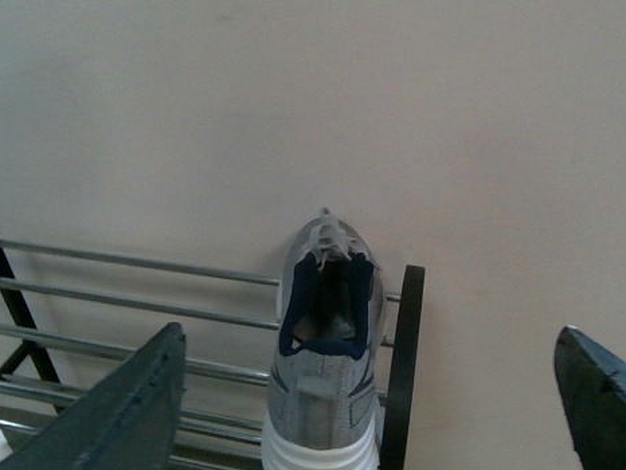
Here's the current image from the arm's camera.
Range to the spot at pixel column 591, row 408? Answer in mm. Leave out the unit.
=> 85
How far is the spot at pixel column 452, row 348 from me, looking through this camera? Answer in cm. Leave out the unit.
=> 62.7
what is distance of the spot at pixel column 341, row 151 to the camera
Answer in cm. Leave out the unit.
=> 51.5
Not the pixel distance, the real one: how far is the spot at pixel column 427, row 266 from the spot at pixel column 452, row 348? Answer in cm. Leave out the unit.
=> 12.2
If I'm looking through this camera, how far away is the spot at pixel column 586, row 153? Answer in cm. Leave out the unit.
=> 47.8
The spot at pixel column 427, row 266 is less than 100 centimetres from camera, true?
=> Yep
